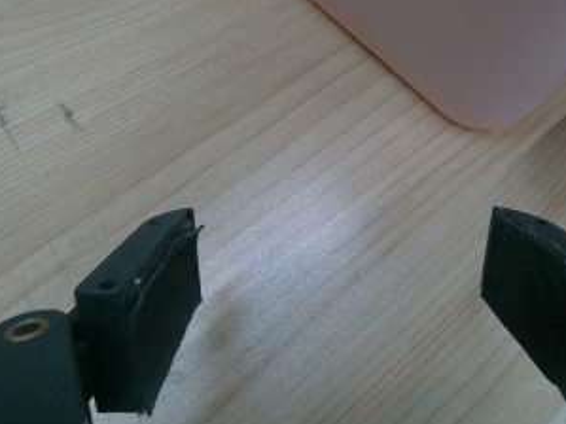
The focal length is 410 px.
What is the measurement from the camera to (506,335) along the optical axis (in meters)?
0.127

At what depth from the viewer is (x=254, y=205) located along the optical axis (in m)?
0.145

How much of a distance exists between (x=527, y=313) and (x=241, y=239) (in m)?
0.087

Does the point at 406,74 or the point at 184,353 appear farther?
the point at 406,74

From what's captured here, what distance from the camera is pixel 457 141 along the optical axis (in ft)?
0.508

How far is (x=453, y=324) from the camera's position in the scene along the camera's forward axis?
0.423 feet

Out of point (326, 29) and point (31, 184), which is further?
point (326, 29)

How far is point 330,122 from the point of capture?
15.8cm

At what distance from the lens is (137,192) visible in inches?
5.77

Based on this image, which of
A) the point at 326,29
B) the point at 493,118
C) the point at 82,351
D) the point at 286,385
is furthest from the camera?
the point at 326,29

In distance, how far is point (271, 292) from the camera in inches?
5.25

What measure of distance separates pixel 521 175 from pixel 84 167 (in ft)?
0.527

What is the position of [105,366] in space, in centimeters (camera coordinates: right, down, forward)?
(-2.9, 2.5, 6.8)

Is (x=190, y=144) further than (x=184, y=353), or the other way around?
(x=190, y=144)

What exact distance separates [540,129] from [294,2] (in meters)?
0.117

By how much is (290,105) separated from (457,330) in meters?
0.101

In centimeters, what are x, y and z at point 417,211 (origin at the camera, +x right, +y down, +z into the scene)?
(4.8, 0.0, 14.4)

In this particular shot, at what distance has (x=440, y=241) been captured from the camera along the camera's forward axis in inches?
5.49

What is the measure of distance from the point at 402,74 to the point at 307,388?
0.121 metres

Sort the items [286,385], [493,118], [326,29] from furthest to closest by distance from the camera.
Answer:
[326,29] > [493,118] > [286,385]

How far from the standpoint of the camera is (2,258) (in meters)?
0.137

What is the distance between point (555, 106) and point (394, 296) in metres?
0.106

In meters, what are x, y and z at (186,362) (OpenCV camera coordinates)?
(-0.029, 0.045, 0.125)
